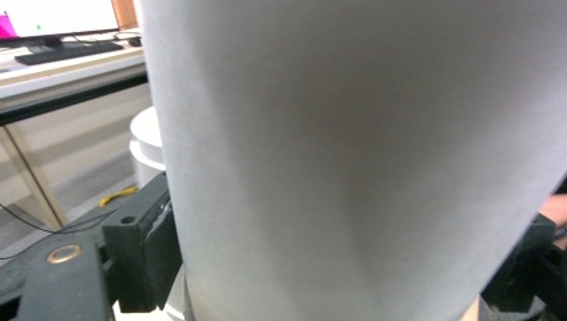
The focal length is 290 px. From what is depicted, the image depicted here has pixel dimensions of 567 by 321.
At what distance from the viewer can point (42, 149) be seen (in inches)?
49.47

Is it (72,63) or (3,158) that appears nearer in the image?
(3,158)

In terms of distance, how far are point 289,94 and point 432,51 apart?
0.018 m

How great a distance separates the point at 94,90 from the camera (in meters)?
1.018

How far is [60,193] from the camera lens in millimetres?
1598

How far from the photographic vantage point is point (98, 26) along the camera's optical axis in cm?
162.6

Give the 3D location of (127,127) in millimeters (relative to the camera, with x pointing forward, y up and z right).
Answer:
(1633, 187, -882)

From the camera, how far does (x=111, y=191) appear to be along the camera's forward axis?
165.9cm

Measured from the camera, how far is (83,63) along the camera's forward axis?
4.255 feet

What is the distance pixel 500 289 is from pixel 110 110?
175.5cm

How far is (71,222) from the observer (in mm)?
1442

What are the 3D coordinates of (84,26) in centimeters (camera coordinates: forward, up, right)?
(155.7, 72.9, -107.6)

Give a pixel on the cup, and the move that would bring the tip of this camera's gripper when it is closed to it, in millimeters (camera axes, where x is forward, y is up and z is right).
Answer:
(347, 161), offset (-71, 7, 0)

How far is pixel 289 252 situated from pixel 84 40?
1978 mm

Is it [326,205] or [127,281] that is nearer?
[326,205]

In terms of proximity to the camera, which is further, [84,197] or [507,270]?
[84,197]

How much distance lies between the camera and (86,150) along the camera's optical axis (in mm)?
1448

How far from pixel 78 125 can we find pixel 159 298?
1.625 m
